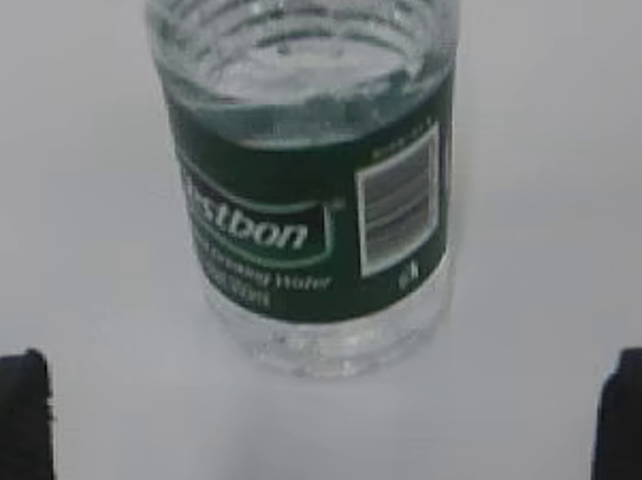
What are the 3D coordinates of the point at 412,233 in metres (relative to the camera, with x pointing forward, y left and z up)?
(0.212, -0.019, 0.001)

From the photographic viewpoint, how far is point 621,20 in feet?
1.08

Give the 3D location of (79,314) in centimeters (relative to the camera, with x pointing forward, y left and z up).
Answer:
(26.2, 6.0, -1.8)

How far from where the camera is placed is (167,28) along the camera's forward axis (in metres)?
0.18

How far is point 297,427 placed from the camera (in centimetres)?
23.4

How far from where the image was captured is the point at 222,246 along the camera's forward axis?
21.3 centimetres

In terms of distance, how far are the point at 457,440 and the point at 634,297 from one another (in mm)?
59

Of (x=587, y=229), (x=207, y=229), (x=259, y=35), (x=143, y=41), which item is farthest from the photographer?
(x=143, y=41)

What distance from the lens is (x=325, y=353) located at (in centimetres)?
23.1

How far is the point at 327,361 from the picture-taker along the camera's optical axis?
234 millimetres

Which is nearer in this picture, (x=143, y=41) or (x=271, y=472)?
(x=271, y=472)

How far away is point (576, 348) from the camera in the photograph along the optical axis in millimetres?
243

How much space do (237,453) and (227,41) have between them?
97mm

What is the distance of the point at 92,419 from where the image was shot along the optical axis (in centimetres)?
24.0

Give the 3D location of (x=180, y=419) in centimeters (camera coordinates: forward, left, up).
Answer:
(23.9, 3.2, -4.0)

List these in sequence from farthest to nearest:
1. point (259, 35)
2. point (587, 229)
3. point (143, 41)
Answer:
point (143, 41), point (587, 229), point (259, 35)

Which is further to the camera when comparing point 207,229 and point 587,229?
point 587,229

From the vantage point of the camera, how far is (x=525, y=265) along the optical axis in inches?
10.31

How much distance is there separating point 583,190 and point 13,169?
160 mm

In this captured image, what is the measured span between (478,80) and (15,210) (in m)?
0.14

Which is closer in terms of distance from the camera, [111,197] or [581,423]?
[581,423]

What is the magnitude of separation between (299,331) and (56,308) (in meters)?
0.07
